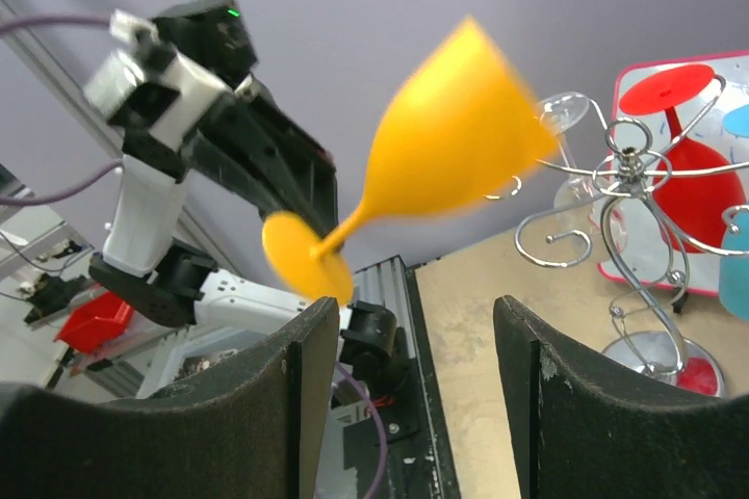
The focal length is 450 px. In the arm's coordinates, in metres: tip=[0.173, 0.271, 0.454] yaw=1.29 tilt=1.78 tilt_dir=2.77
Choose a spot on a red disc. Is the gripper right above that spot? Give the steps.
Red disc: at (673, 85)
Going straight down, the gripper lands: below the picture
Gap right in the picture ~ 0.199 m
Gap up in the picture ~ 0.287 m
Picture right, in the arm's axes = (cos(yaw), sin(yaw)) = (cos(1.29), sin(1.29)) = (0.277, 0.961)
Picture up, in the arm's axes = (-sin(yaw), cos(yaw)) = (-0.961, 0.277)
Move = gap right * picture right + gap up * picture up = 0.199 * (0.277, 0.961) + 0.287 * (-0.961, 0.277) = (-0.221, 0.271) m
New position = tip + move = (0.173, 0.271) + (-0.221, 0.271) = (-0.048, 0.542) m
Length of the move = sqrt((-0.221)**2 + 0.271**2) = 0.350 m
Lined up (within 0.02 m)? 0.350 >= 0.02, so no
